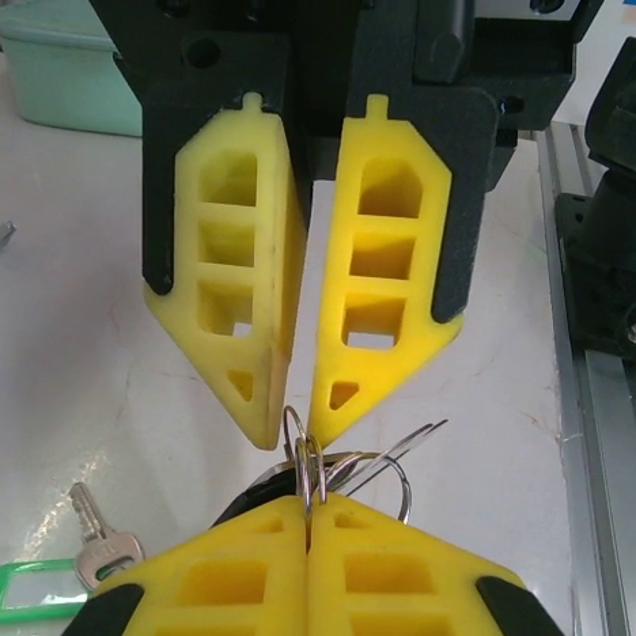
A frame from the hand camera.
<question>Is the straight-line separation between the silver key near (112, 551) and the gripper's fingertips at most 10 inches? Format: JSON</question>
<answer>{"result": true}</answer>
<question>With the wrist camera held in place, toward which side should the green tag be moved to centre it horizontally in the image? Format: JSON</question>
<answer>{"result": "right"}</answer>
